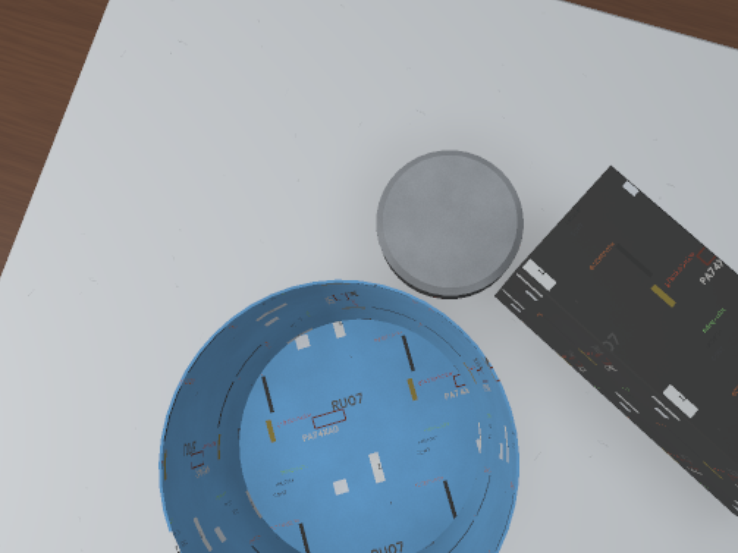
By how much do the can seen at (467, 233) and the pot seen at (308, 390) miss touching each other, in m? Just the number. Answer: 0.02
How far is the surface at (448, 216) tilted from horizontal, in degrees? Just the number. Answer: 0
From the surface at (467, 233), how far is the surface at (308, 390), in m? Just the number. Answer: 0.13
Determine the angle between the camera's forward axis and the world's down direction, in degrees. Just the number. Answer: 7
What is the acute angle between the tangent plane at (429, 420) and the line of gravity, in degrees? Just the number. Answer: 90
